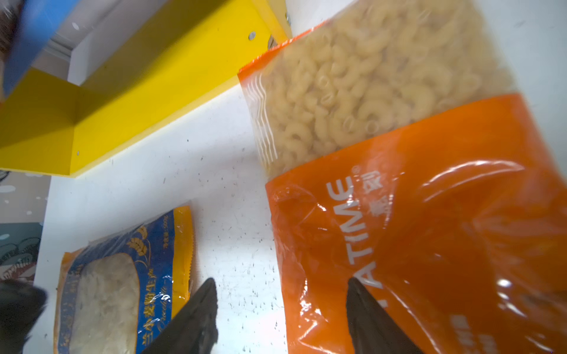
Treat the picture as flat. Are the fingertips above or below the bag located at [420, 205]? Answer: below
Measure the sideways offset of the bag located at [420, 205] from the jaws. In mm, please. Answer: 76 mm right
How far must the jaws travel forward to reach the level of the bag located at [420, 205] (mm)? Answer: 30 mm
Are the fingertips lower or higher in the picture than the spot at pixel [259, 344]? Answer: higher
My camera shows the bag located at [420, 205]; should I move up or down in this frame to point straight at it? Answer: up
